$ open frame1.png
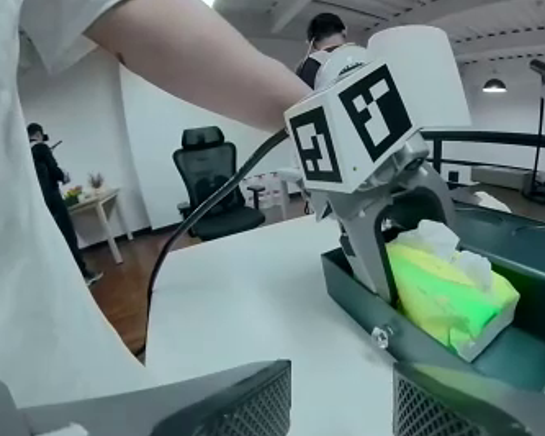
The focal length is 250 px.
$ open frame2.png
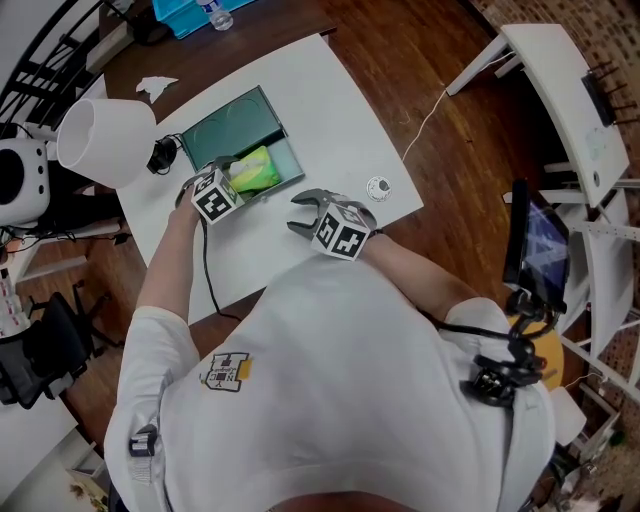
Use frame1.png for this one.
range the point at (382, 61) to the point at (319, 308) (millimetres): 251
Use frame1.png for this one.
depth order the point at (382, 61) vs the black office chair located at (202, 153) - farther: black office chair located at (202, 153)
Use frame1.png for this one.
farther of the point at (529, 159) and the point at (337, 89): point at (529, 159)
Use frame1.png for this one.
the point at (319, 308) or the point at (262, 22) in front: point at (319, 308)
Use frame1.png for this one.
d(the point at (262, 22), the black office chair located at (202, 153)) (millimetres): 3073
